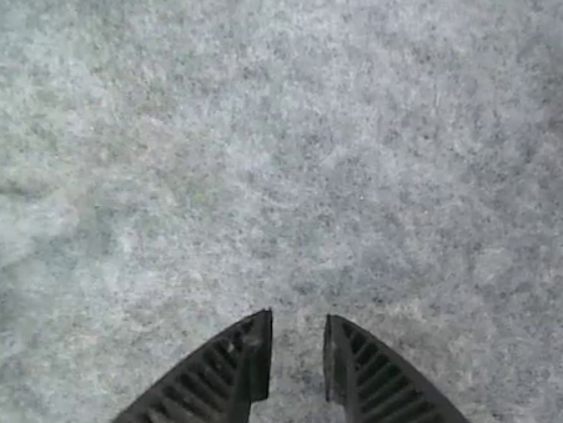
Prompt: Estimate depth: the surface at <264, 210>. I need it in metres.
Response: About 0.142 metres.

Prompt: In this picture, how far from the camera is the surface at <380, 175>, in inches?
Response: Approximately 5.6 inches.

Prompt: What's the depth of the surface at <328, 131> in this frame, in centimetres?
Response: I'd say 14.5 centimetres.

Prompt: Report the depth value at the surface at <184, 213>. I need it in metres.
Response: 0.142 metres or so.

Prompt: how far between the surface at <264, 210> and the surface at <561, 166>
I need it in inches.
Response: That's roughly 3.1 inches.

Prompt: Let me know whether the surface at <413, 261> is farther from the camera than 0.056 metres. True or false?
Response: True.

